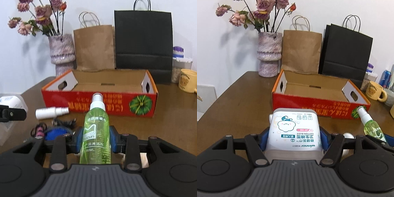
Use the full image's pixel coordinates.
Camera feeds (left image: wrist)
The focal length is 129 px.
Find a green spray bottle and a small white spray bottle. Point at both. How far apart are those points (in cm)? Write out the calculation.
Green spray bottle: at (96, 129), depth: about 12.1 cm
Small white spray bottle: at (51, 111), depth: about 34.4 cm
Offset across the image: about 12.6 cm
Depth offset = 34.4 - 12.1 = 22.3 cm
Distance = sqrt(offset across the image^2 + depth offset^2) = sqrt(12.6^2 + 22.3^2) = 25.6 cm
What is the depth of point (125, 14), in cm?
45.1
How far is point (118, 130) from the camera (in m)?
0.292
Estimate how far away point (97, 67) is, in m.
0.623
